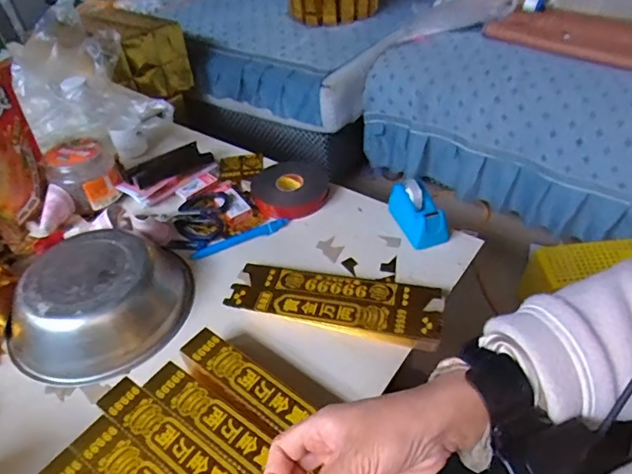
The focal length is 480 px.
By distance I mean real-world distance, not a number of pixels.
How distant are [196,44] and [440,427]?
147.5cm

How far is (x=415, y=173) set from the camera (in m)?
1.48

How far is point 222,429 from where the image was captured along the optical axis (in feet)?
1.63

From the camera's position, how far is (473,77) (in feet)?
4.19

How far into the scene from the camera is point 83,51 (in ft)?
3.47

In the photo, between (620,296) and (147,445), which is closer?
(620,296)

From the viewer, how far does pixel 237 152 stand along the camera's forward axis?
3.187 ft

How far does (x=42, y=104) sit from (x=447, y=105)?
95.2 cm

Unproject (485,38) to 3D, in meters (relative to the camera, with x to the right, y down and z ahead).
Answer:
(0.489, -0.570, 1.374)

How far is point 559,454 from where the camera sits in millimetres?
317

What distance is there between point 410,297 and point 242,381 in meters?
0.24

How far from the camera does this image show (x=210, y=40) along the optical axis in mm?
1571

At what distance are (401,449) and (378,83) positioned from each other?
1.22 metres

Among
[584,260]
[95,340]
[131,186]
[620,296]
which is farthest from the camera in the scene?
[584,260]

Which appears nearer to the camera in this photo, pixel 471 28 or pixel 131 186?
pixel 131 186

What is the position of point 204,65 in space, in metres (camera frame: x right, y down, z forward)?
(-0.353, -0.544, 1.518)

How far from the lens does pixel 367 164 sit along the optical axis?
64.73 inches

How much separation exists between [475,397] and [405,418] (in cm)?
5.0

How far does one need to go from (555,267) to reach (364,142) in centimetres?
67.4

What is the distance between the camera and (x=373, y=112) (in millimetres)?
1439

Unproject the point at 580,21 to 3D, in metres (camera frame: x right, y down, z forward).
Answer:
(0.772, -0.629, 1.391)

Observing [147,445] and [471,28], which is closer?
[147,445]

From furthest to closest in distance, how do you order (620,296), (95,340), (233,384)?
(95,340) → (233,384) → (620,296)
